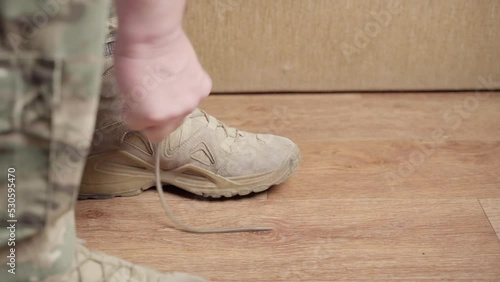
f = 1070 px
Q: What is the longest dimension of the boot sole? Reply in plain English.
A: I'd put the boot sole at 29 centimeters.
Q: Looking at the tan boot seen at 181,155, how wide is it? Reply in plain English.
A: It measures about 10 centimeters.
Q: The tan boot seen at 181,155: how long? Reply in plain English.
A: 29 centimeters.
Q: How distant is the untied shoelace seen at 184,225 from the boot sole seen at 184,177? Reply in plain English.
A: Roughly 9 centimeters.
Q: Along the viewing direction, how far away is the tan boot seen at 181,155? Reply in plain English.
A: About 149 centimeters from the camera.
